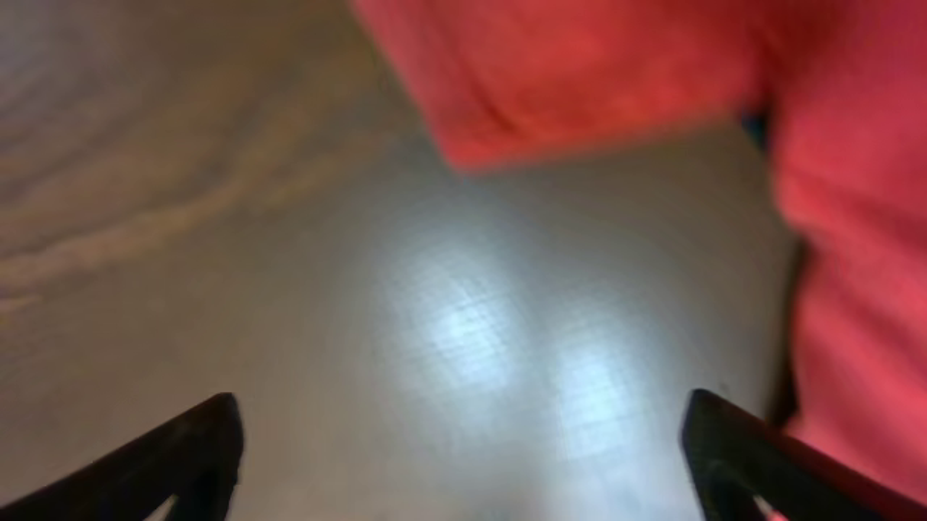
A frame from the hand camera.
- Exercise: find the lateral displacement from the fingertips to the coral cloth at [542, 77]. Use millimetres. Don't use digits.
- right twenty-six millimetres
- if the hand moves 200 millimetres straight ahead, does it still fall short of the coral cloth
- no
